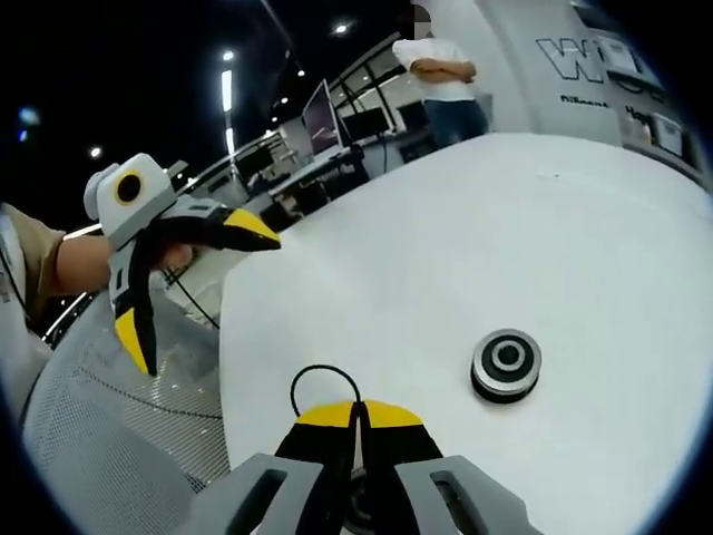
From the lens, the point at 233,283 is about 427mm away.
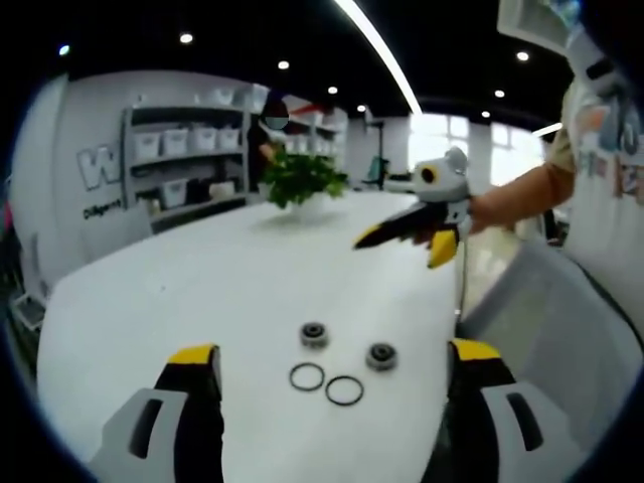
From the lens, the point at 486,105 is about 2648mm away.
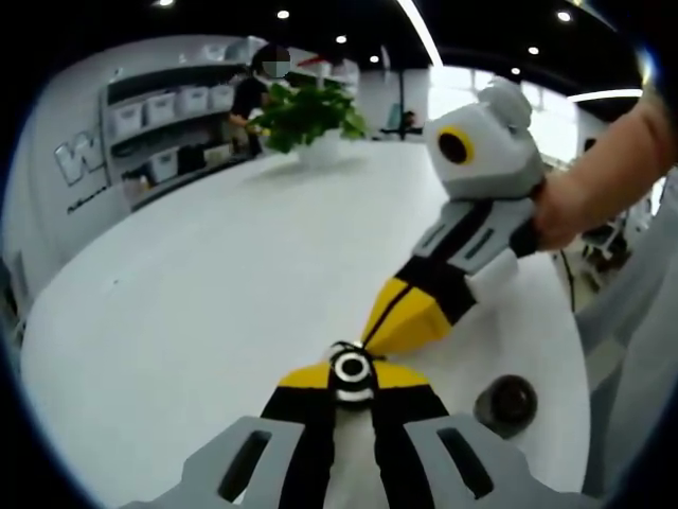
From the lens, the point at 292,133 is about 572mm away.
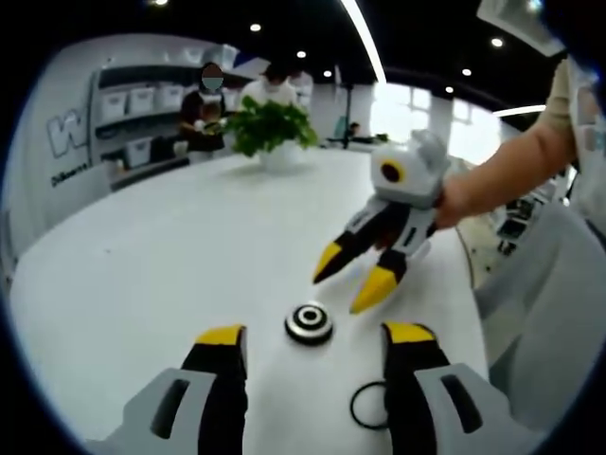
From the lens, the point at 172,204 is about 433mm away.
